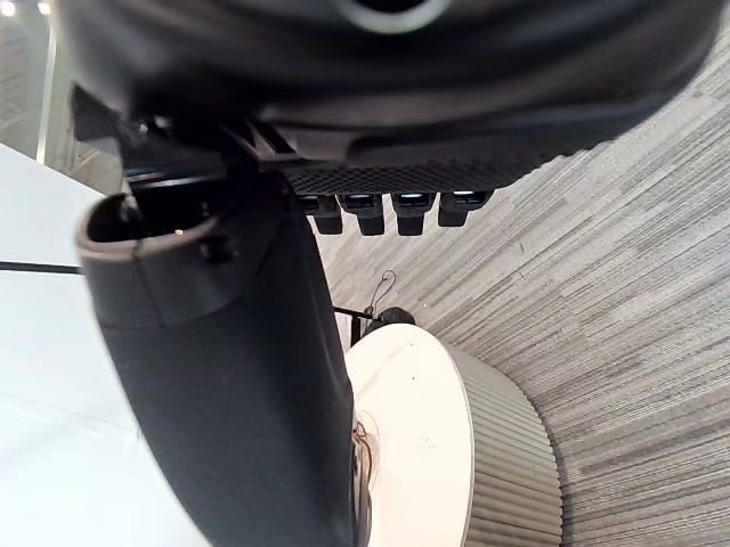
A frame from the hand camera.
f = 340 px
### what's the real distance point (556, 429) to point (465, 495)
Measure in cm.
23.9

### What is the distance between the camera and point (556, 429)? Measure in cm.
61.4

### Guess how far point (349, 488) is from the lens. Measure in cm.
8.1

